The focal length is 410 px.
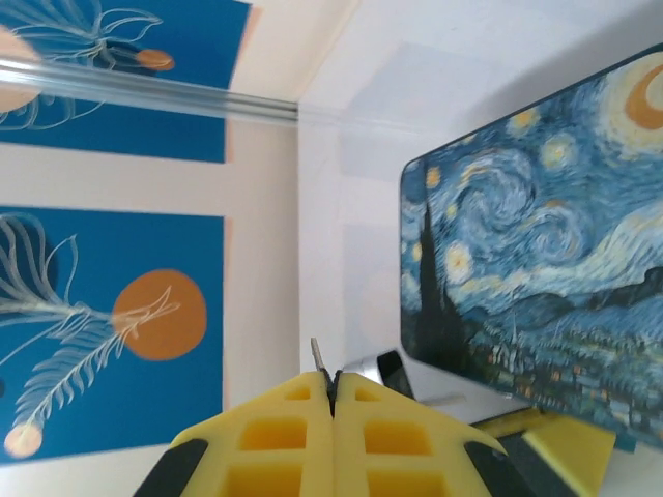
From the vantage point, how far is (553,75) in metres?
0.252

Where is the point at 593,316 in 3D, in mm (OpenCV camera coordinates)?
(96, 25, 146)

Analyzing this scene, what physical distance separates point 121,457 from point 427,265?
692mm

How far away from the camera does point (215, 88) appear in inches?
31.23

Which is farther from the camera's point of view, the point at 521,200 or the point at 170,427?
the point at 170,427

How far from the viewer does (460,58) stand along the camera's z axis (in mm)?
337

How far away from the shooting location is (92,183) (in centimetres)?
72.6

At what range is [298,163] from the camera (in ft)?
2.574

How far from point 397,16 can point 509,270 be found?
14.55 inches

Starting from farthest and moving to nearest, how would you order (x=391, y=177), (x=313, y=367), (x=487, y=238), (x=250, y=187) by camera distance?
(x=250, y=187) → (x=313, y=367) → (x=391, y=177) → (x=487, y=238)

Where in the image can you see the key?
[319,360]

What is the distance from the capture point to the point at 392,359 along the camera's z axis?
0.244m

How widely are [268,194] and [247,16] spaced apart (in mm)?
334

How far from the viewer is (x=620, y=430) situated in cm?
13.6

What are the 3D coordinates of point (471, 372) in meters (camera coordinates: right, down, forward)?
(0.073, 0.064, 0.205)

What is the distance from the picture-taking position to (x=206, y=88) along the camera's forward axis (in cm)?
78.7

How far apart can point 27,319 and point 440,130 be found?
709 millimetres

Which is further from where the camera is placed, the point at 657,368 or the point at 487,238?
the point at 487,238
